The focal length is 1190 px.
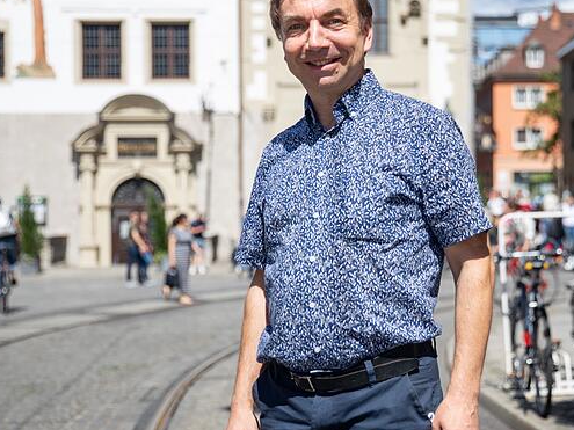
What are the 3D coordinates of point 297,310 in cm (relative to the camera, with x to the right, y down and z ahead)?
(2, 22, 270)

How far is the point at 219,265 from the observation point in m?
33.3

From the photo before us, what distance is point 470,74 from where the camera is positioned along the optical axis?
117 feet

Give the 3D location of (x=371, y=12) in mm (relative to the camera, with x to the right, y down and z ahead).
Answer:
(207, -497, 2912)

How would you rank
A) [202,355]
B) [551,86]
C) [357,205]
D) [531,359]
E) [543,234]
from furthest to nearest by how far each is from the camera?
1. [551,86]
2. [543,234]
3. [202,355]
4. [531,359]
5. [357,205]

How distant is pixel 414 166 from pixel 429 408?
0.55 m

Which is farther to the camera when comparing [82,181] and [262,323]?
[82,181]

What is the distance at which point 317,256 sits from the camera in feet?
8.81

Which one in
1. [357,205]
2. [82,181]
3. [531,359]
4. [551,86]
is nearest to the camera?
[357,205]

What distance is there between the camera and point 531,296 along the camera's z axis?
25.2ft

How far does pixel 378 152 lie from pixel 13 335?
11347 millimetres

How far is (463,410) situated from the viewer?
2.62 m

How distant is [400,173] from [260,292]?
53 centimetres

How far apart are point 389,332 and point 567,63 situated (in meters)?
59.4

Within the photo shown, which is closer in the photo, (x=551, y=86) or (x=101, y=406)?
(x=101, y=406)

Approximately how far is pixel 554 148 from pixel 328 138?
69.4 meters

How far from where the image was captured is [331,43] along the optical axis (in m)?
2.76

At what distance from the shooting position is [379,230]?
104 inches

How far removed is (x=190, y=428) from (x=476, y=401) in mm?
5230

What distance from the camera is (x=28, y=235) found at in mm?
29549

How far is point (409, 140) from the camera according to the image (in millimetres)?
2688

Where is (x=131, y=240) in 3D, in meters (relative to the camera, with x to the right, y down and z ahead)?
(-3.04, 0.50, 23.49)
